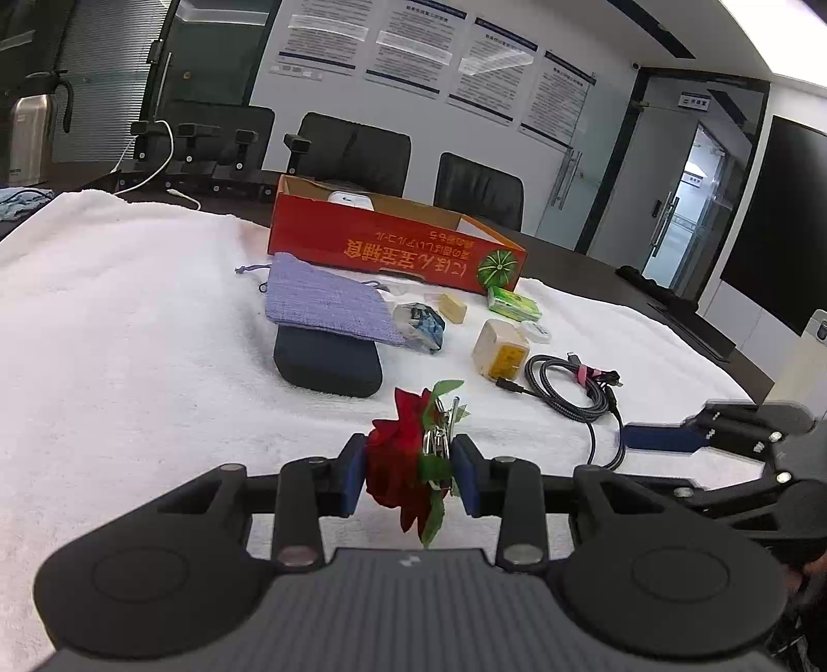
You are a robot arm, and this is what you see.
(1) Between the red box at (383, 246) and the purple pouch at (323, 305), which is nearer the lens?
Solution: purple pouch
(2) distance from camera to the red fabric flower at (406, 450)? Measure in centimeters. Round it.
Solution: 13
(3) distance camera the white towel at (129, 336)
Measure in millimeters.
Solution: 216
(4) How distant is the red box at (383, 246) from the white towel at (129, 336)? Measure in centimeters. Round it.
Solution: 28
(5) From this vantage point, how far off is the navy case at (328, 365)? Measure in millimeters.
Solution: 227
